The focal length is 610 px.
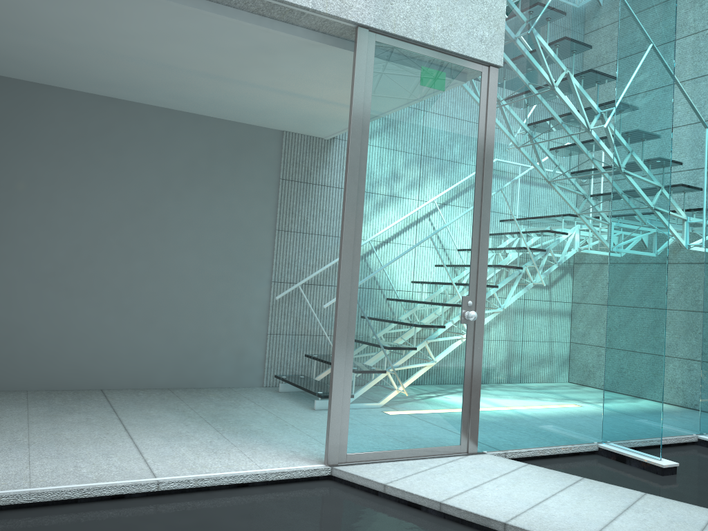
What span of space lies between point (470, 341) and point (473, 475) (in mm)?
673

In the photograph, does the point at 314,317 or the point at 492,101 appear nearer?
the point at 492,101

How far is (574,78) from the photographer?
3.59 m

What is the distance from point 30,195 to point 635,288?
3.79 meters

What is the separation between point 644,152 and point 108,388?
3.73 metres

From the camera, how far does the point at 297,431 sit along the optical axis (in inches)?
132

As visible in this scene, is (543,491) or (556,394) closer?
(543,491)

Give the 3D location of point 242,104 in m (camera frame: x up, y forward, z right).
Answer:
(0.96, 4.18, -0.76)

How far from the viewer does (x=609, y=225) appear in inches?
145

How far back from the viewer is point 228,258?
15.1 feet

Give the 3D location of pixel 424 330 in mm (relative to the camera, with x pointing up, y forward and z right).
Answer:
(-426, 3039, 348)

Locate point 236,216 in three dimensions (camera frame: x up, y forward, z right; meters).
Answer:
(0.21, 4.64, -0.89)

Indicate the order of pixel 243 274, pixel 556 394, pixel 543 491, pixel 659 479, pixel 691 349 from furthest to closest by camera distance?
pixel 243 274
pixel 691 349
pixel 556 394
pixel 659 479
pixel 543 491

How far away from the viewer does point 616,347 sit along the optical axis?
358 cm

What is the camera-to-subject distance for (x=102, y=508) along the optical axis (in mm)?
2240

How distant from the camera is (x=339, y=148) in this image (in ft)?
16.6

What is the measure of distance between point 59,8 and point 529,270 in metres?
2.70

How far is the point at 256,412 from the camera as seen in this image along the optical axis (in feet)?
12.4

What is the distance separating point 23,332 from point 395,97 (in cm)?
283

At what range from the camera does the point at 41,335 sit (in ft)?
13.1

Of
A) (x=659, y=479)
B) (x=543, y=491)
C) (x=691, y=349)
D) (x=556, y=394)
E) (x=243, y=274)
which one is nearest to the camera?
(x=543, y=491)

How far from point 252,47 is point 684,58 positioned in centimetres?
289
